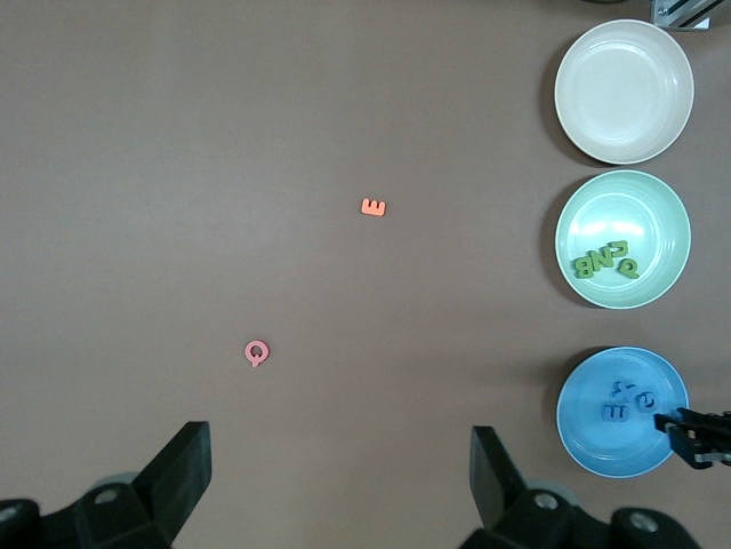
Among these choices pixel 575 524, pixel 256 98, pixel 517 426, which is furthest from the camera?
pixel 517 426

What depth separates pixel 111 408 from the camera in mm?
647

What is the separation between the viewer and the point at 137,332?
64.1 cm

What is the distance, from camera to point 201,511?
0.661 metres

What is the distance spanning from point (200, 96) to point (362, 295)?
1.194 feet

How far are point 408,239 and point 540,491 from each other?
1.790 feet

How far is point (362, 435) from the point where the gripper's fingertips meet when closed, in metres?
0.525

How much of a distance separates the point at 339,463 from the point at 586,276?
0.458m

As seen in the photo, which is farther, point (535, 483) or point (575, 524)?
point (535, 483)

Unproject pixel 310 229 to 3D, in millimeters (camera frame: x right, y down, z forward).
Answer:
(-85, -72, 639)

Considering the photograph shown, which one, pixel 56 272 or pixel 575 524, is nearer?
pixel 575 524

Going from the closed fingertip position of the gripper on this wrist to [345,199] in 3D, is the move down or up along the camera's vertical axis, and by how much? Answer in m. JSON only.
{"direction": "up", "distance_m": 0.177}

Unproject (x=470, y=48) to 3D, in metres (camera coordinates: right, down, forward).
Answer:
(0.144, -0.330, 0.629)

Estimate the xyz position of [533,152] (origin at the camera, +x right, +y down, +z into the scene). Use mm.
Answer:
(240, -184, 641)

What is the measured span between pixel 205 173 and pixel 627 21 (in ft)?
2.069

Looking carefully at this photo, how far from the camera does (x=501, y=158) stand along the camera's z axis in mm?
640

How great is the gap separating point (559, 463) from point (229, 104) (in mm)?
722

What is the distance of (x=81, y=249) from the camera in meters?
0.631

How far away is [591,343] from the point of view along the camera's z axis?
2.171 feet

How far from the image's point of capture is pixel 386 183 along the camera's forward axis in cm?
63.8

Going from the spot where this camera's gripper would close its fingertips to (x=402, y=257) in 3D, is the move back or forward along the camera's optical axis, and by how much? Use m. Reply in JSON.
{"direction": "forward", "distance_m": 0.481}

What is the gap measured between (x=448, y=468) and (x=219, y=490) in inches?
13.60

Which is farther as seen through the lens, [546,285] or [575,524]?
[546,285]

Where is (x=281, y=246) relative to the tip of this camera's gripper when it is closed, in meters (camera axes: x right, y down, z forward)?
(-0.116, -0.110, 0.475)

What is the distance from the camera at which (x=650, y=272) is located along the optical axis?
2.125ft

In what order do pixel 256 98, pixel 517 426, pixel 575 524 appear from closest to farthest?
1. pixel 575 524
2. pixel 256 98
3. pixel 517 426

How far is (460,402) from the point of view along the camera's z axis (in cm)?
66.2
